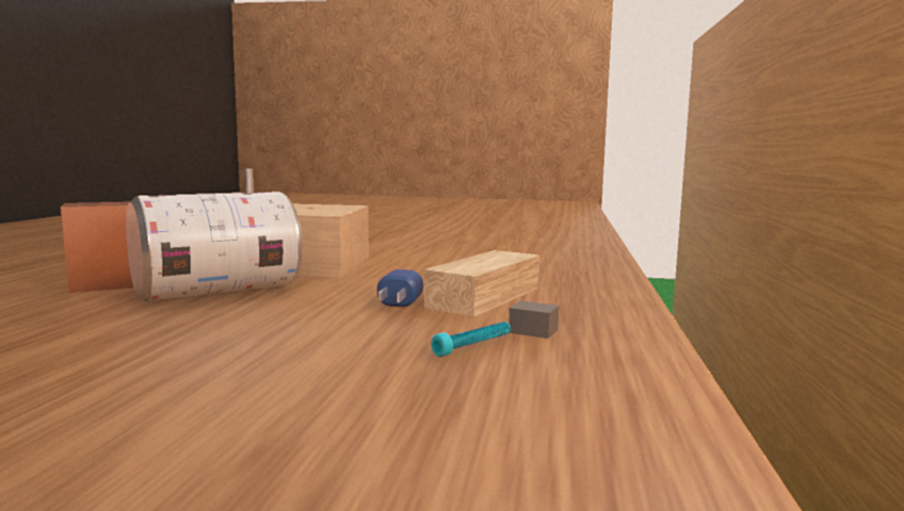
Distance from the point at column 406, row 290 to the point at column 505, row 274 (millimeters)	73 mm
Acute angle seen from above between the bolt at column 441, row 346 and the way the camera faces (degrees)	47°
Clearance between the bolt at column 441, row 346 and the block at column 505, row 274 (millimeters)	46 mm
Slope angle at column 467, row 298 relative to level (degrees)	90°
